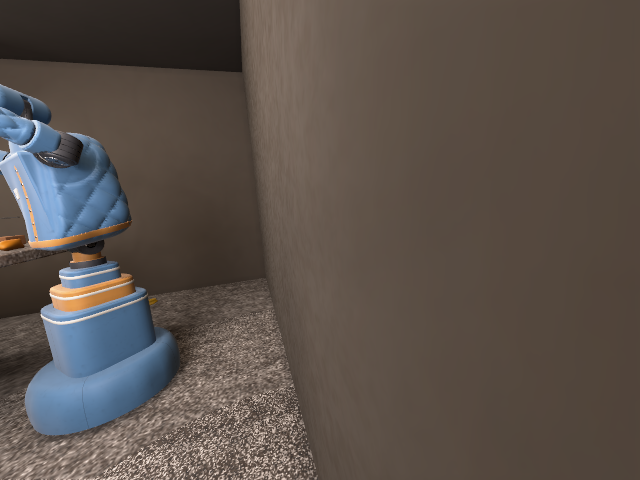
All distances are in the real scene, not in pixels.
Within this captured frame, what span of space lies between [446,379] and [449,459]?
5.9cm

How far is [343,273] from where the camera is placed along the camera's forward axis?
0.335 m

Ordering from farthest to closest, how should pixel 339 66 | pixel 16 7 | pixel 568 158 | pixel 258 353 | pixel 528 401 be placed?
1. pixel 16 7
2. pixel 258 353
3. pixel 339 66
4. pixel 528 401
5. pixel 568 158

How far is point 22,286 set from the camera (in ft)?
7.696

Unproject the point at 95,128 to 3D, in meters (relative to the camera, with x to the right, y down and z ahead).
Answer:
(-2.105, -1.046, 2.348)

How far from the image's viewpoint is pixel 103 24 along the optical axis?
182.8 cm

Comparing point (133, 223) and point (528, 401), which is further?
point (133, 223)

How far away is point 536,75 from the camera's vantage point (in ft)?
0.317

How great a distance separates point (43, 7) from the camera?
1.644m

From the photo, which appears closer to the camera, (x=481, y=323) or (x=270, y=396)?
(x=481, y=323)

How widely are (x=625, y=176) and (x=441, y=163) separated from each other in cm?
7.8

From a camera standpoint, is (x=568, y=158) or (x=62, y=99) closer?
(x=568, y=158)

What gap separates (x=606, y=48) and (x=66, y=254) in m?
3.443

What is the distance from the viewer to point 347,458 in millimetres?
424

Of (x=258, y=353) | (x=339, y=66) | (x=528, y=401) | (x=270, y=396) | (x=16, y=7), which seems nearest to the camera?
(x=528, y=401)

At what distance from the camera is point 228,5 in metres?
1.746

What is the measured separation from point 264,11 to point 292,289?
2.742 ft

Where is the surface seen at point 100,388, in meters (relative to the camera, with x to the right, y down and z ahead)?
(-0.891, 0.603, 1.017)

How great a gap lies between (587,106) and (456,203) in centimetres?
6.3

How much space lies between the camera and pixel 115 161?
95.38 inches

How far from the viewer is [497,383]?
0.129 m

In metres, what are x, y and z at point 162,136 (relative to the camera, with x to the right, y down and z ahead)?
(-1.575, -1.035, 2.503)

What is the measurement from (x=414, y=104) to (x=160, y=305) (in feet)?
9.083
